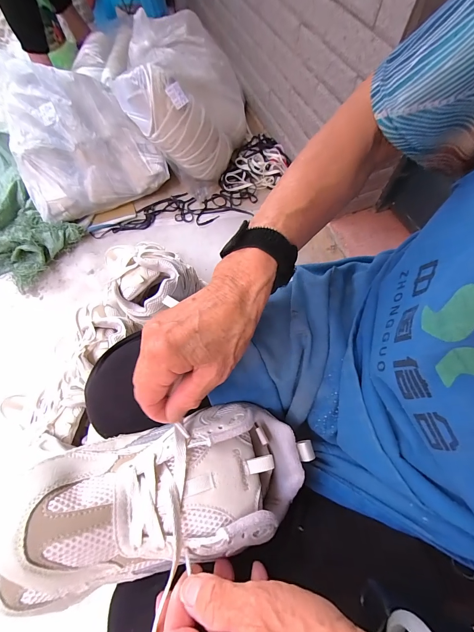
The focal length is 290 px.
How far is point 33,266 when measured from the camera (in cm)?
80.7

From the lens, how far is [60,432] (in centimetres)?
50.2

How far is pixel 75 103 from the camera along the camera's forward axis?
80.4cm

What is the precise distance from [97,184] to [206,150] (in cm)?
34.2

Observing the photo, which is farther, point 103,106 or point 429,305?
point 103,106

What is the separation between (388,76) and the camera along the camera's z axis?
226 millimetres

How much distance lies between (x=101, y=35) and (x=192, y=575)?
5.122ft

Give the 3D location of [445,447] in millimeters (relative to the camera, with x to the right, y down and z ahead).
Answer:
(145, 92, 206)

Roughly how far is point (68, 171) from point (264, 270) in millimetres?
888

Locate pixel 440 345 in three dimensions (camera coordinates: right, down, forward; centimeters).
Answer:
(12.8, 1.9, 18.7)

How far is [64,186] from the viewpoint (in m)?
0.828

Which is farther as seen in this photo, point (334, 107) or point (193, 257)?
point (193, 257)

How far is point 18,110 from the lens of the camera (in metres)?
0.804

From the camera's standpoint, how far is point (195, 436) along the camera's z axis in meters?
0.228

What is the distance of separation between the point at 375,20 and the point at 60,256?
35.89 inches

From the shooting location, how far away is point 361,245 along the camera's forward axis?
0.852m

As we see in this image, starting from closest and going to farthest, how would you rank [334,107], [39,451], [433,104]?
1. [433,104]
2. [39,451]
3. [334,107]

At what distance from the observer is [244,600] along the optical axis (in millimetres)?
153

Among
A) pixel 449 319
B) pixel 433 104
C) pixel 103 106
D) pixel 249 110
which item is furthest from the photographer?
pixel 249 110

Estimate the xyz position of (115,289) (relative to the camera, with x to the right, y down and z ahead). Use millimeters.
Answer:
(-207, -44, 484)

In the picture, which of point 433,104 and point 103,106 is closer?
point 433,104

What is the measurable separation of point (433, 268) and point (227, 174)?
882mm

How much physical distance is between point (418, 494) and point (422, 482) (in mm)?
10
